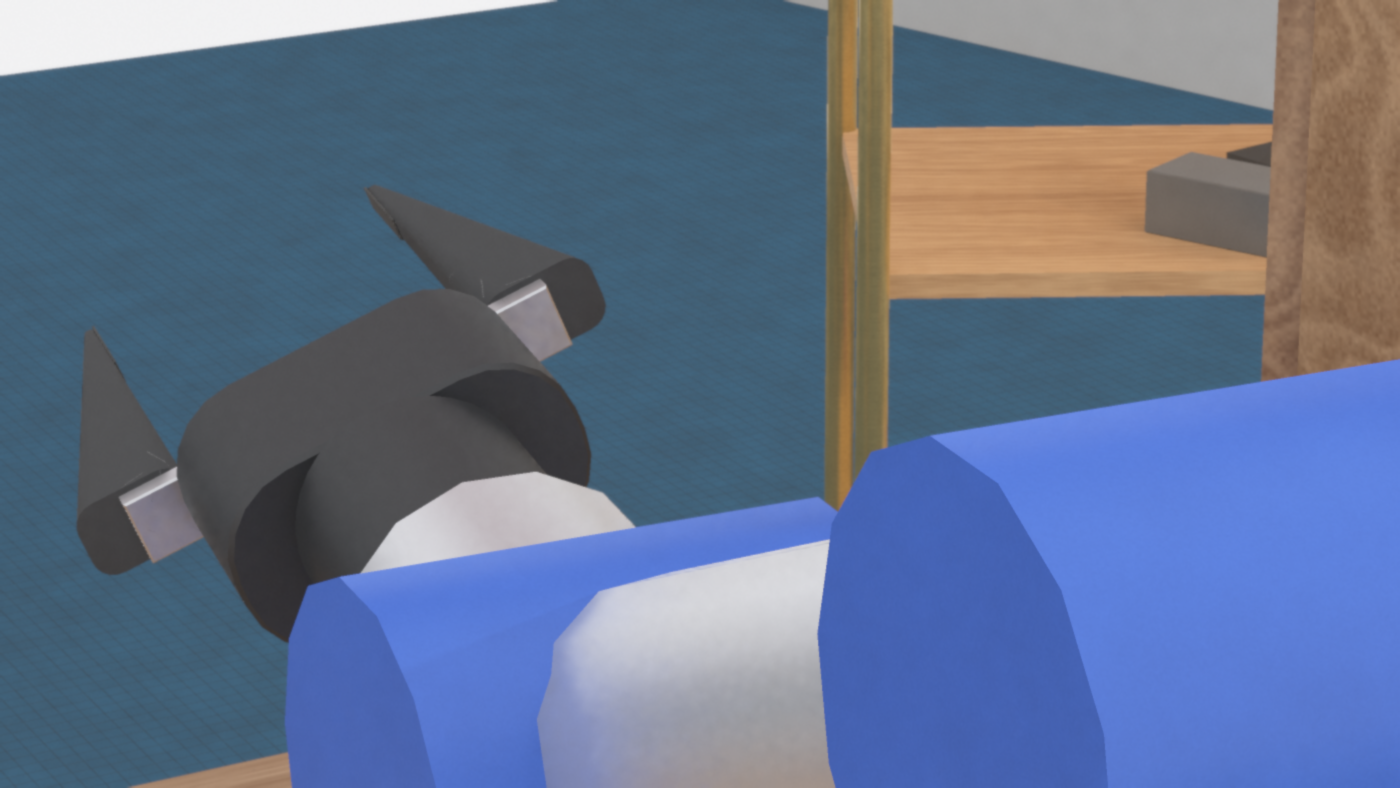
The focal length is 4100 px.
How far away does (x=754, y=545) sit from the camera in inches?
31.52

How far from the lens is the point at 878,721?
63.2 centimetres

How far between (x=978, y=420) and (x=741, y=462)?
10.34 inches

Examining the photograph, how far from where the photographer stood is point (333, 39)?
5.46 metres

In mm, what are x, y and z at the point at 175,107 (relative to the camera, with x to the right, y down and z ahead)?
(-659, -360, 5150)

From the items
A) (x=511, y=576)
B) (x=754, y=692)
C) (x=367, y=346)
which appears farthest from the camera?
(x=367, y=346)

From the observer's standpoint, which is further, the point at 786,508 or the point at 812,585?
the point at 786,508

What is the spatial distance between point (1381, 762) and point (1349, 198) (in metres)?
0.34

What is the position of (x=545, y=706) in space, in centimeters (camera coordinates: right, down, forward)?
(-2.9, 5.8, 76.0)

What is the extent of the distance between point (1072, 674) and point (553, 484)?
0.30 meters

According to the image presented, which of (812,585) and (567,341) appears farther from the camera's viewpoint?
(567,341)

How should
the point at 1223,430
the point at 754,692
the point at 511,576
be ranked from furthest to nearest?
the point at 511,576, the point at 754,692, the point at 1223,430

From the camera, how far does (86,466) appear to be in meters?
1.00

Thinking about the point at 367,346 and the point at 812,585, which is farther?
the point at 367,346

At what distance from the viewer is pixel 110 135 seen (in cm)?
503.0

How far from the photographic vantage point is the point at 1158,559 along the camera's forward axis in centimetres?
57.8

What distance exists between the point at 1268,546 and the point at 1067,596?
0.110 ft

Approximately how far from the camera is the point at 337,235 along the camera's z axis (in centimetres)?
463.9

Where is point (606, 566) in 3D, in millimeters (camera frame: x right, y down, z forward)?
(-18, 33, 790)

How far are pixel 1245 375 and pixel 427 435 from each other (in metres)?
3.33

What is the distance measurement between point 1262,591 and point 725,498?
10.741 feet

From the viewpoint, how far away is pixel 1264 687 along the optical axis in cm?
57.5

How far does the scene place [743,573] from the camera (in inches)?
28.63
